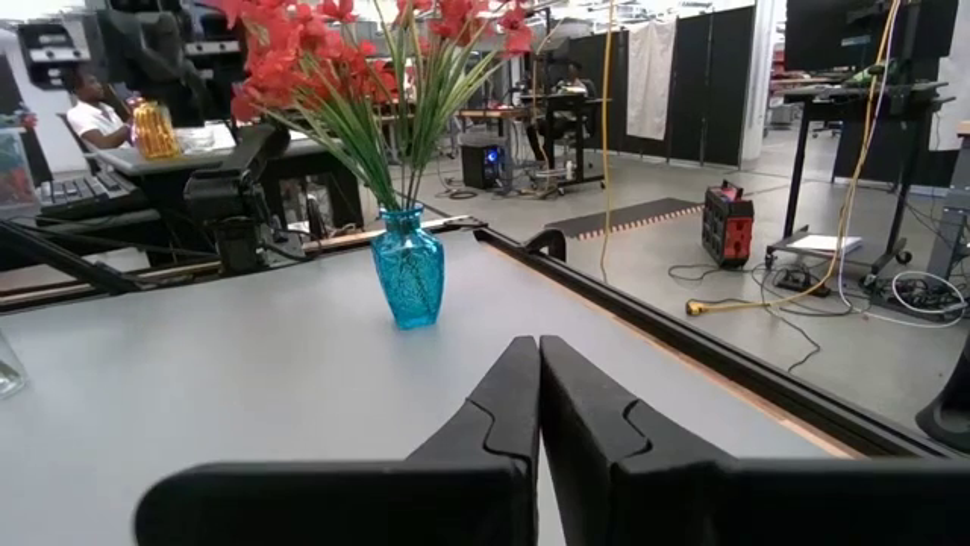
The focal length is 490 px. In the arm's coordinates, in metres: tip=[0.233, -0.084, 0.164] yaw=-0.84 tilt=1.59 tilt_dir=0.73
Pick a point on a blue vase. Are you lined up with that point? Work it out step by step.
Blue vase: pixel (409, 251)
Spot straight below the gripper: below the image
Gap right in the image ≈ -0.103 m
Gap up in the image ≈ 0.402 m
Image right, in the arm's axes = (cos(yaw), sin(yaw)) = (cos(-0.84), sin(-0.84)) = (0.667, -0.745)
Image up, in the arm's axes = (-sin(yaw), cos(yaw)) = (0.745, 0.667)
Move = gap right · image right + gap up · image up = -0.103 · (0.667, -0.745) + 0.402 · (0.745, 0.667) = (0.231, 0.345) m
New position = tip + move = (0.233, -0.084) + (0.231, 0.345) = (0.464, 0.261) m
Length of the move = √(0.231² + 0.345²) = 0.415 m
Lined up (within 0.02 m)? 0.415 ≥ 0.02, so no
